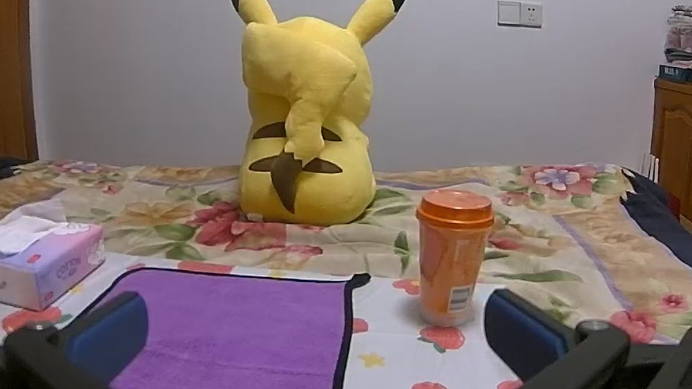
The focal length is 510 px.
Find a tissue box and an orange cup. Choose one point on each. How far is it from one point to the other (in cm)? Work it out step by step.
Tissue box: at (30, 278), depth ~ 50.2 cm
Orange cup: at (456, 218), depth ~ 48.9 cm
Gap across the image ~ 46.5 cm
Depth gap = 50.2 - 48.9 = 1.3 cm
Distance = sqrt(gap across the image**2 + depth gap**2) = sqrt(46.5**2 + 1.3**2) = 46.5 cm
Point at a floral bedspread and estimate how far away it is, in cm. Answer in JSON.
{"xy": [567, 247], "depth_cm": 75.7}
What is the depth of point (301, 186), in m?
0.838
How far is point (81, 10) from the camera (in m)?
1.878
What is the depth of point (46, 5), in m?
1.887
